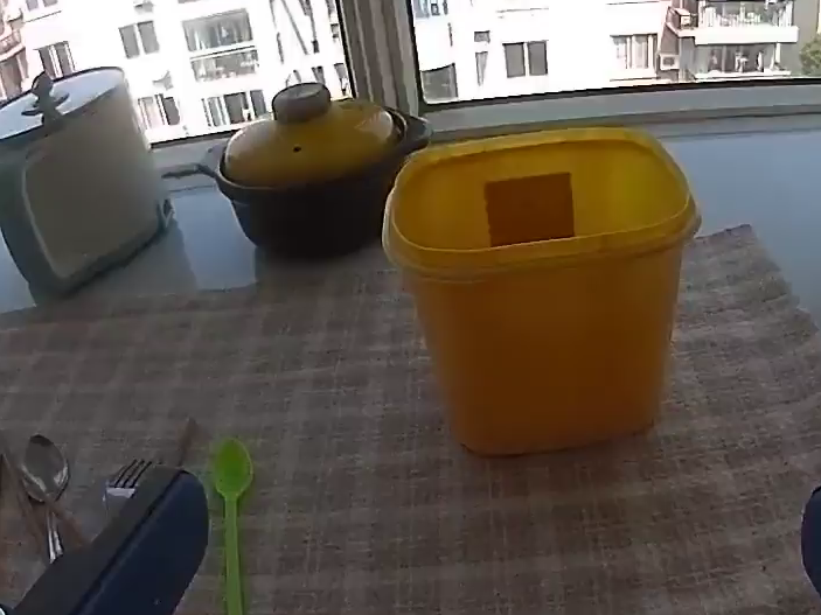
Which direction, left or right, would you tug the yellow container near (535,250) to get it nearer the middle of the image?
left
After turning this image 90 degrees to the left, is the yellow container near (535,250) in the top or bottom half?
top
